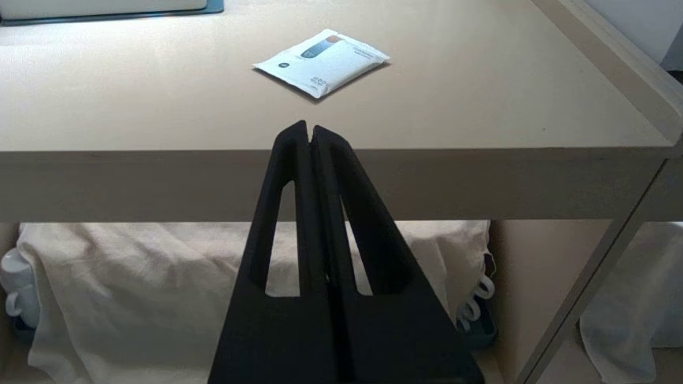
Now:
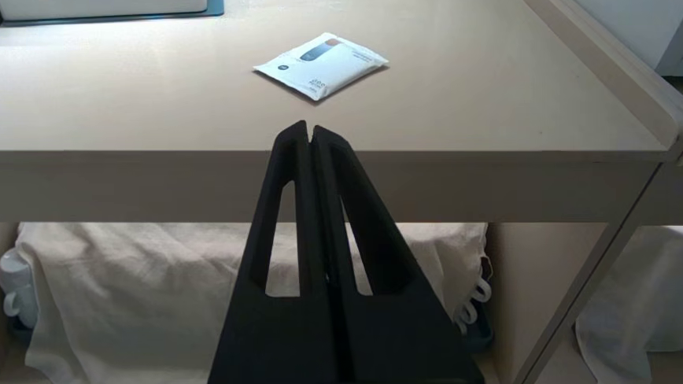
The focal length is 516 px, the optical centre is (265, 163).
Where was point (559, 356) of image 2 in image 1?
[563, 353]
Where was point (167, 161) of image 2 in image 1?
[168, 161]
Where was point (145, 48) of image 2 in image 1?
[145, 46]
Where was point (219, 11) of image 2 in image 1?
[219, 8]
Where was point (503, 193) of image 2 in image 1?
[507, 190]
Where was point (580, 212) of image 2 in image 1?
[584, 209]
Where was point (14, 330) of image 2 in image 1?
[16, 330]
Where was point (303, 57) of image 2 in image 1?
[304, 54]
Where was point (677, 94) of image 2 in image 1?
[682, 89]
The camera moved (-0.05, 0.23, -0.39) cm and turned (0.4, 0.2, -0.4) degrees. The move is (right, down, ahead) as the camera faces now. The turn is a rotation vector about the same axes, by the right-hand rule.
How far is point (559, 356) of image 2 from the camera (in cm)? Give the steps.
Same point in image 1: (563, 353)
Lens distortion: small
Corrected for the turn = (563, 353) rotated by (-0.4, -0.2, 0.4) degrees = (560, 359)
Disparity in y = 359 - 356 = 3 px, too small to triangulate
Depth by eye ≈ 82.9 cm
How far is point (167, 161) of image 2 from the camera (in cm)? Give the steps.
Same point in image 1: (168, 161)
Lens distortion: small
Corrected for the turn = (168, 161) rotated by (-0.4, -0.2, 0.4) degrees = (166, 164)
Disparity in y = 164 - 161 = 3 px, too small to triangulate
Depth by eye ≈ 46.6 cm
